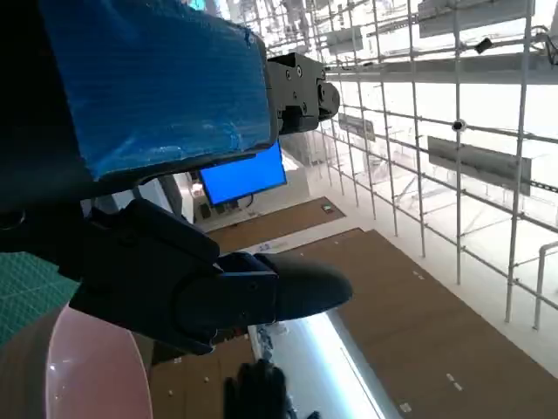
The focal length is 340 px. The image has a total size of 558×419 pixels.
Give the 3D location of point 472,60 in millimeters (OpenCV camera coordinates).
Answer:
(1467, -1141, 2558)

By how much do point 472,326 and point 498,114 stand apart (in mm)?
1594

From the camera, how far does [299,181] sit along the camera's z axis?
5382 mm

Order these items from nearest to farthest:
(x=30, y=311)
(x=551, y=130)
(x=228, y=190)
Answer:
(x=30, y=311), (x=228, y=190), (x=551, y=130)

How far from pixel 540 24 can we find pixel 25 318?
9.038ft

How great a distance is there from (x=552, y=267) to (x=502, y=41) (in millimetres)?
1678

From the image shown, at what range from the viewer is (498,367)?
218.4cm

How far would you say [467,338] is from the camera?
242.9 centimetres

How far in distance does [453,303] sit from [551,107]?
1.557 metres

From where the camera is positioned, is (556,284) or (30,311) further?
(556,284)

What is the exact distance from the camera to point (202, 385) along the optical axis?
2456 mm

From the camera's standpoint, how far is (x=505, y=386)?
2072mm

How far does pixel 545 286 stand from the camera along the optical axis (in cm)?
259.4

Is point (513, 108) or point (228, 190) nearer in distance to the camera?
point (228, 190)

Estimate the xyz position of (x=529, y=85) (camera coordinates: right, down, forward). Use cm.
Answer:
(166.0, -83.5, 223.2)

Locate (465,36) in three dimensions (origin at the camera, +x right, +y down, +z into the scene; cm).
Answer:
(142.7, -133.7, 257.9)

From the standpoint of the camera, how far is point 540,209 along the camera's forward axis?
8.301ft

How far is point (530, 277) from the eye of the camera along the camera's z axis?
8.877ft

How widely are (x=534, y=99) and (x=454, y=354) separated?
1.801 metres

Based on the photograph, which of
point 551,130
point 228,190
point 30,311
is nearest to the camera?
point 30,311

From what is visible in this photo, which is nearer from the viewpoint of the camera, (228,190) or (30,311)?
(30,311)

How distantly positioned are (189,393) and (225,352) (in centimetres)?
39.7

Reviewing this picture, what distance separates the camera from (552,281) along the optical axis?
254.2 centimetres
